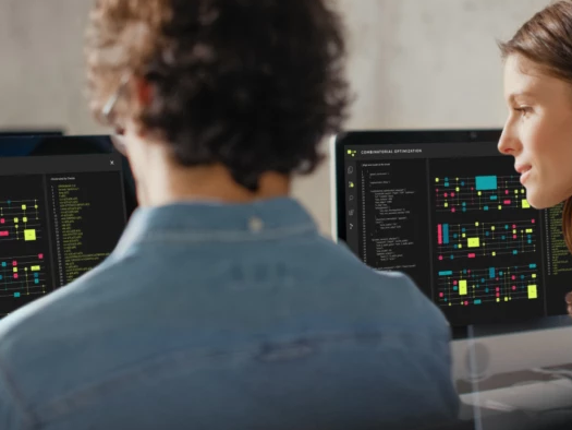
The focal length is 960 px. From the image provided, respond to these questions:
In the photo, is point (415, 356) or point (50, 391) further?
point (415, 356)

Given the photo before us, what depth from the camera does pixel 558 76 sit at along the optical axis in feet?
3.86

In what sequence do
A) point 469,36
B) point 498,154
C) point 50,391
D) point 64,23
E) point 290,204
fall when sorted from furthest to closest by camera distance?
point 64,23 > point 469,36 > point 498,154 > point 290,204 > point 50,391

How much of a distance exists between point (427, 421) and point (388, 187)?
3.78ft

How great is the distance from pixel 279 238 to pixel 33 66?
3.88 metres

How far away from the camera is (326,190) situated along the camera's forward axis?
11.6 feet

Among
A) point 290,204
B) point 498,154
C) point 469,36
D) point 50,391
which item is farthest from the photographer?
point 469,36

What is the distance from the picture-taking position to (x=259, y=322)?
2.02 ft

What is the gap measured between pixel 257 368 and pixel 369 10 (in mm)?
2672

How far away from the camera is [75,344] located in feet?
1.91

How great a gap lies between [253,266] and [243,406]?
127 millimetres

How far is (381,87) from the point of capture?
313 cm

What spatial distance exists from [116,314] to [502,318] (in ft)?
3.57

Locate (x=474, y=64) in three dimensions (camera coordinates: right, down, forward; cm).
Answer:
(54, -43, 274)

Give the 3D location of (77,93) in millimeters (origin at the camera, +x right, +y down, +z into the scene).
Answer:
(-919, -537, 4358)

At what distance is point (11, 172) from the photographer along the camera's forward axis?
4.26ft

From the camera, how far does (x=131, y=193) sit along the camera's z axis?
54.6 inches

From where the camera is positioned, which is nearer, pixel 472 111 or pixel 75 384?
pixel 75 384

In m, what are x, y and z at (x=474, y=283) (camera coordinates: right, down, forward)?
(0.31, 0.11, 1.56)

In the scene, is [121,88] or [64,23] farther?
[64,23]

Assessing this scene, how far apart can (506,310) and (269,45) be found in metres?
1.01

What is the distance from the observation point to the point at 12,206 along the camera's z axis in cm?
130

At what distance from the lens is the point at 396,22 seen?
3030mm
